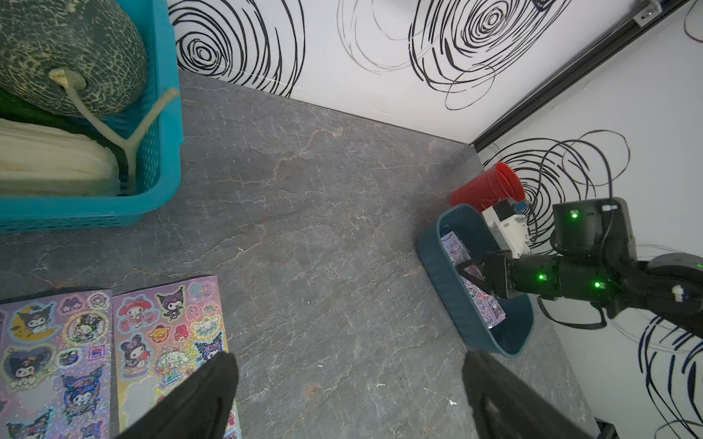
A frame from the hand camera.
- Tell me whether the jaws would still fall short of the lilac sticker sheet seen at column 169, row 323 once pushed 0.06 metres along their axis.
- yep
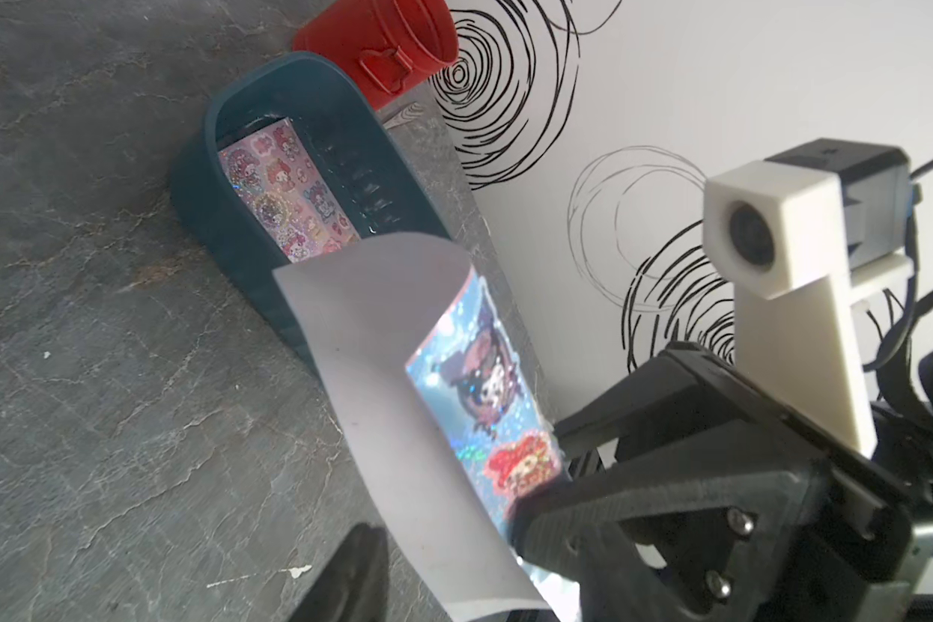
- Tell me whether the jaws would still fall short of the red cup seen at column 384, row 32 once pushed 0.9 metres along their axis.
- nope
